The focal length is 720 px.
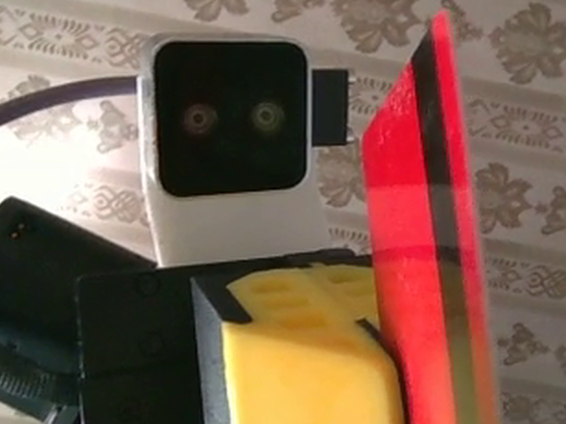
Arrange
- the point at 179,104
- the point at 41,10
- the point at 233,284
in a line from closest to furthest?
the point at 233,284
the point at 179,104
the point at 41,10

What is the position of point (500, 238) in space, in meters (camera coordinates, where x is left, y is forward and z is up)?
(-0.199, 0.642, -0.025)

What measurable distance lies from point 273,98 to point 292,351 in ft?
0.294

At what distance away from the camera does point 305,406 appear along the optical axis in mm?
126

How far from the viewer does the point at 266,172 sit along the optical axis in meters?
0.204

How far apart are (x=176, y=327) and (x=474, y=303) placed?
0.121 m

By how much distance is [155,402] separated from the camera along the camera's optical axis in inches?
7.47

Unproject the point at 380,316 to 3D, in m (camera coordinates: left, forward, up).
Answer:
(-0.017, 0.127, -0.018)

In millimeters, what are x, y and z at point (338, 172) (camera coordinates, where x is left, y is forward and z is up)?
(-49, 634, 35)

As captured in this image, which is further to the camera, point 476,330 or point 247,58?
point 247,58

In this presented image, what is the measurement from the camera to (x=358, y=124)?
62.5cm

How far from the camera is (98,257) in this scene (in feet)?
0.867

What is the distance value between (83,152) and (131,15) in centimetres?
12.8

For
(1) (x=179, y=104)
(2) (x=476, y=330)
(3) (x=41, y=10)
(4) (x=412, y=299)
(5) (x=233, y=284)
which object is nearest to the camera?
(2) (x=476, y=330)

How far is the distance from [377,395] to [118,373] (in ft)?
0.289

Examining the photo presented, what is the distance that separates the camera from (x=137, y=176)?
2.167ft

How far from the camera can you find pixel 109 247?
0.887ft

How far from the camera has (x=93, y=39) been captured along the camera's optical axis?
62.9cm

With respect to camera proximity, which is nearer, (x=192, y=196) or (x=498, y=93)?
(x=192, y=196)

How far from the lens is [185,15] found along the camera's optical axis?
0.612 m

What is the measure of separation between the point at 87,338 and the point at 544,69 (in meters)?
0.504

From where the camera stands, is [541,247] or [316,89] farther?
[541,247]

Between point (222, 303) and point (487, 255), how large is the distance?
0.536m
